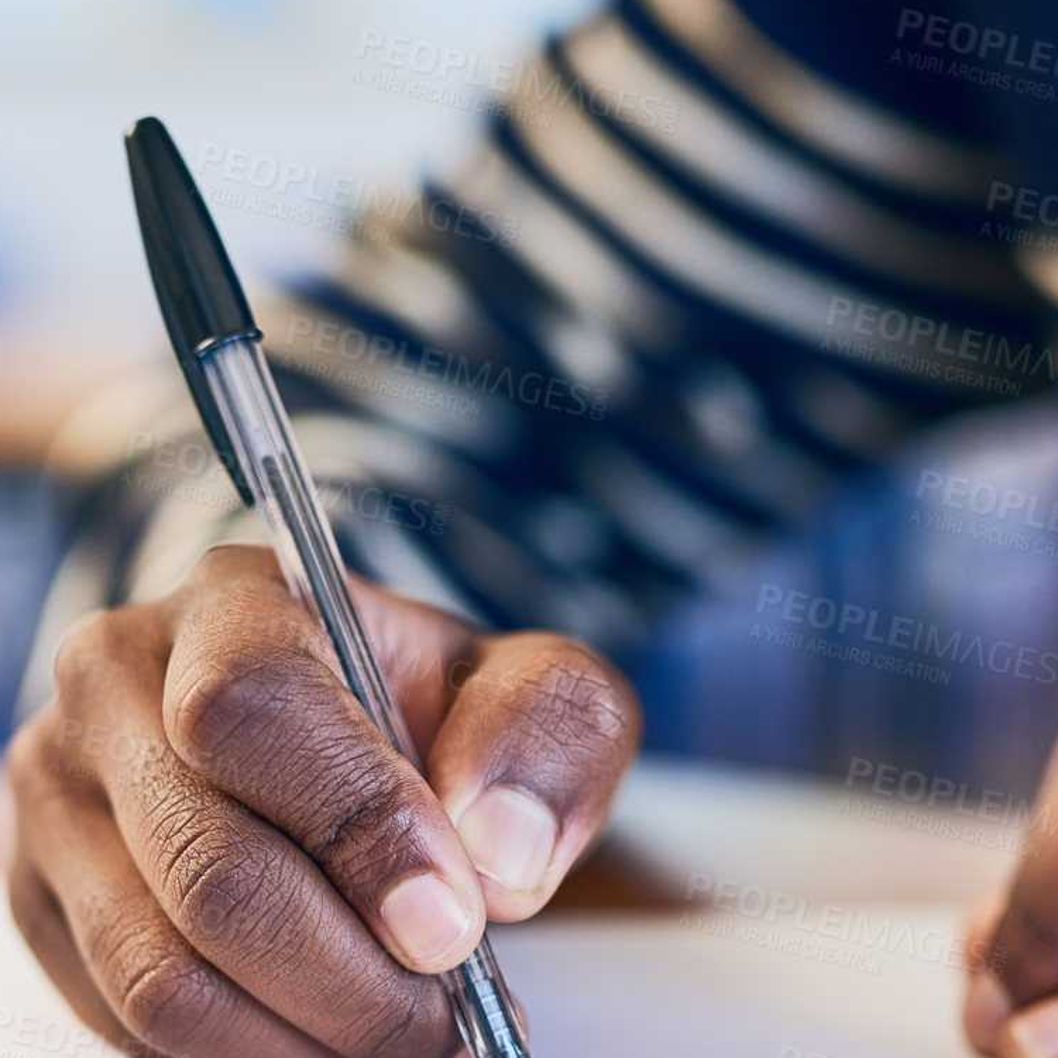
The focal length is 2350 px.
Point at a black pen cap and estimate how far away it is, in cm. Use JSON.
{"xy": [186, 270], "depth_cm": 32.4}
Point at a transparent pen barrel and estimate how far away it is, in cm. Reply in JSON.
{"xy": [342, 631], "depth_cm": 32.3}
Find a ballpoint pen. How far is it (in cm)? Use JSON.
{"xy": [296, 528], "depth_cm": 32.7}
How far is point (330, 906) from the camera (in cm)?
30.6
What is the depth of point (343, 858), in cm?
30.5
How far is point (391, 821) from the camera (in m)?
0.301
